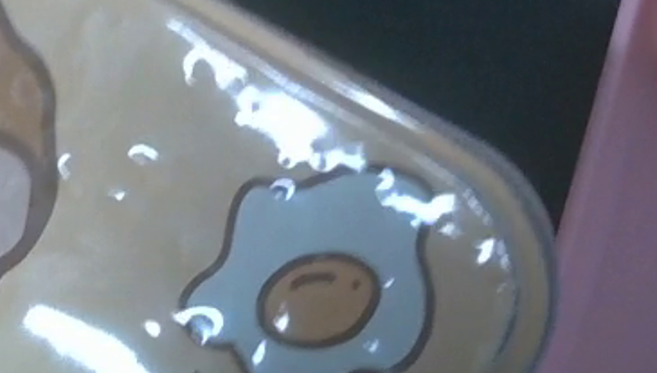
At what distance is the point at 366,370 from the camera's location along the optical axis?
9.9cm

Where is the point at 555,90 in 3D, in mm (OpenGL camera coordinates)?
(46, 20, -160)

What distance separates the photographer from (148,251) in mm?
105

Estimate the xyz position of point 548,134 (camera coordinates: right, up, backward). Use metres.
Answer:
(0.044, 0.011, -0.160)

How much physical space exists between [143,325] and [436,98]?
3.35 inches

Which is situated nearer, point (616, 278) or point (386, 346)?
point (386, 346)

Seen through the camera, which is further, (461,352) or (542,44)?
(542,44)

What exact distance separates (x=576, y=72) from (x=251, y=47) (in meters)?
0.084

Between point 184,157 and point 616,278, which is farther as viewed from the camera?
point 616,278

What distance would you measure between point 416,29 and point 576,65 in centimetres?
3.3

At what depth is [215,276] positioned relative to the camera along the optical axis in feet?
0.336

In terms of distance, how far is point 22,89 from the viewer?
0.108 metres

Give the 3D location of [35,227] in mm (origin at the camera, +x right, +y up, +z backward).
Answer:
(-42, -6, -108)

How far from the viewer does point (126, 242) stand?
10.5 cm

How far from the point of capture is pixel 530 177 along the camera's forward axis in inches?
6.28

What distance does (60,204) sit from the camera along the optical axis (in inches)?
4.23

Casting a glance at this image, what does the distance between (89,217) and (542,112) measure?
9.6cm

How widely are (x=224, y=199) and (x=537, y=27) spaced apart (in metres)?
0.089

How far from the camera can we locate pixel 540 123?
0.160m

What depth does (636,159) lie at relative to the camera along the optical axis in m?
0.151
